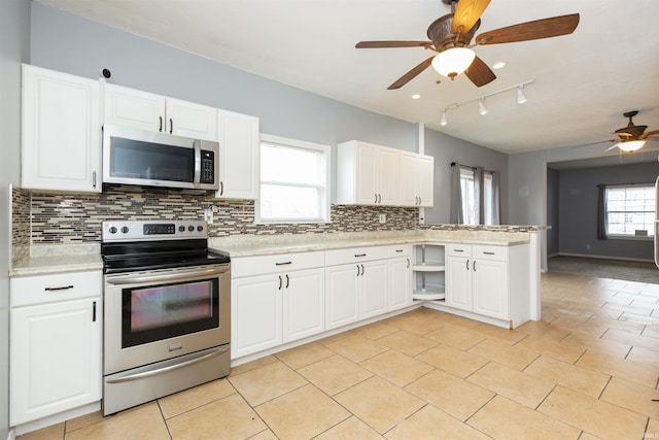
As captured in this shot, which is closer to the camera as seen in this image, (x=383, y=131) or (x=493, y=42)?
(x=493, y=42)

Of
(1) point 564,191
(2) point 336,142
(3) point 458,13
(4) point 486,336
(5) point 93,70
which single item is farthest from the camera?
(1) point 564,191

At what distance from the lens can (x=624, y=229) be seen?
8.73m

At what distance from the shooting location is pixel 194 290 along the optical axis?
225 centimetres

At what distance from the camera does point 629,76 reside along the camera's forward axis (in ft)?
11.1

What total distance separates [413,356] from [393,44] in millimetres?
2415

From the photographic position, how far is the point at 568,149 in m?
6.62

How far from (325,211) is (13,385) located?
288 cm

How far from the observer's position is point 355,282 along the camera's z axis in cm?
334

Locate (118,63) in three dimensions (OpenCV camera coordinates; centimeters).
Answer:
(-167, -124, 255)

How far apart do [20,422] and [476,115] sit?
546 centimetres

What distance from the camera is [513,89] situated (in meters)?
3.71

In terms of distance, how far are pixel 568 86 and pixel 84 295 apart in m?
4.87

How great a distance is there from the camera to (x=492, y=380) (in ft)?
7.72

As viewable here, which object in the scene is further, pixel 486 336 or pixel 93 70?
pixel 486 336

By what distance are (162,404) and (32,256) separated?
1334 millimetres

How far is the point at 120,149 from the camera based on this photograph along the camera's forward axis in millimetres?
2201

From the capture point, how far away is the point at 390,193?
165 inches

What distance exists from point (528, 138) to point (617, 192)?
5.04 metres

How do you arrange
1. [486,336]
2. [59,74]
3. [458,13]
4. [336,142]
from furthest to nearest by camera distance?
[336,142], [486,336], [59,74], [458,13]

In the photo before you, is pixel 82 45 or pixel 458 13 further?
pixel 82 45

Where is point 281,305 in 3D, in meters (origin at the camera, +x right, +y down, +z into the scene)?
(-0.41, 0.73, 2.77)

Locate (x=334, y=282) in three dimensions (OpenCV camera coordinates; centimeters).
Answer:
(5, 61, 315)
